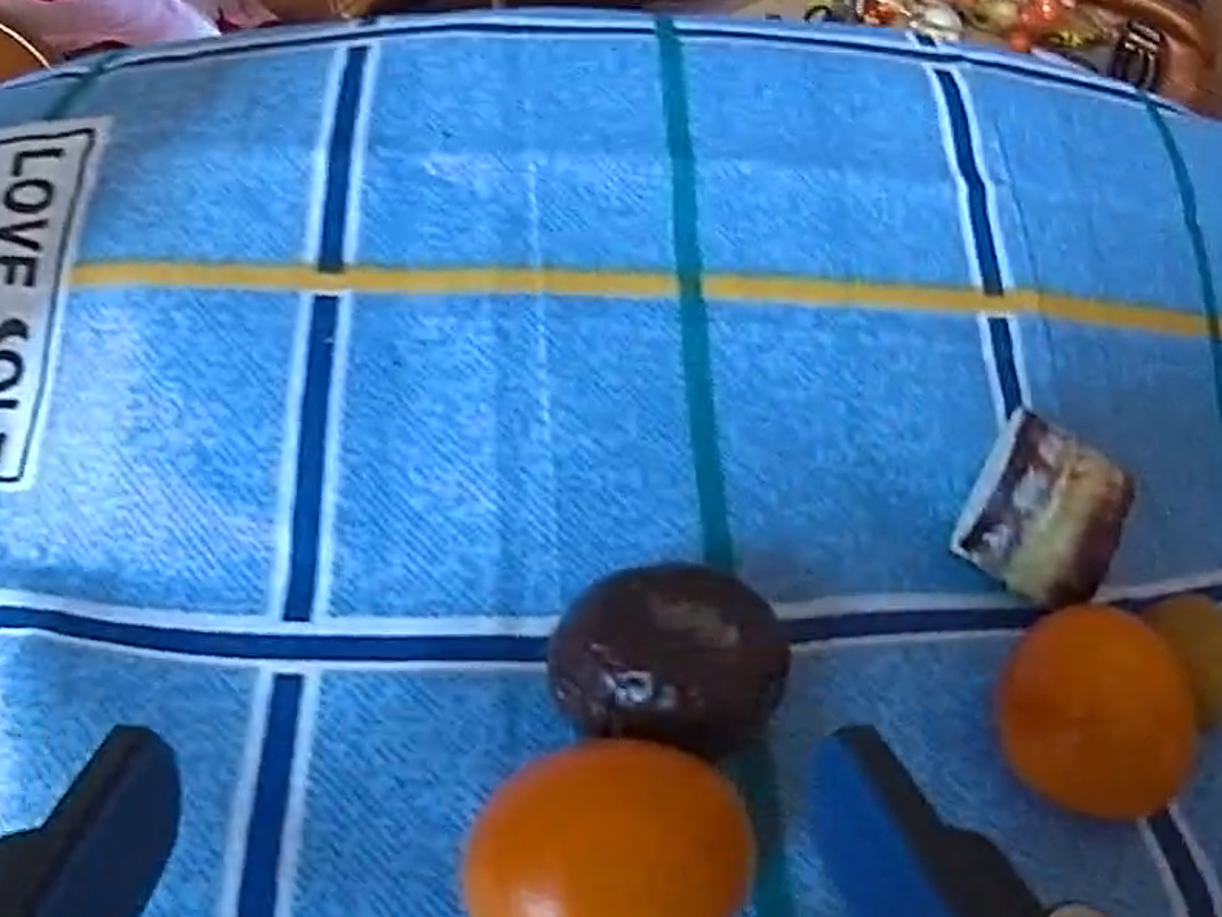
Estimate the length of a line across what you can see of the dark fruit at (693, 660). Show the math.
Real size ≈ 3.6 cm
Edge pixels: (553, 632), (787, 679)
Size in pixels = √((787 − 553)² + (679 − 632)²) = 239 px
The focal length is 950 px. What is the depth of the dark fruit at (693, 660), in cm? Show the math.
Depth = focal length × real size ÷ size in pixels = 950 × 3.6 ÷ 239 = 14.3 cm
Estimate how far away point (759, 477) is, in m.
0.185
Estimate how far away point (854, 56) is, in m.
0.218
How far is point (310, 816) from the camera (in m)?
0.140
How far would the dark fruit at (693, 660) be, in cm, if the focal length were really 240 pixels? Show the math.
Depth = focal length × real size ÷ size in pixels = 240 × 3.6 ÷ 239 = 3.6 cm
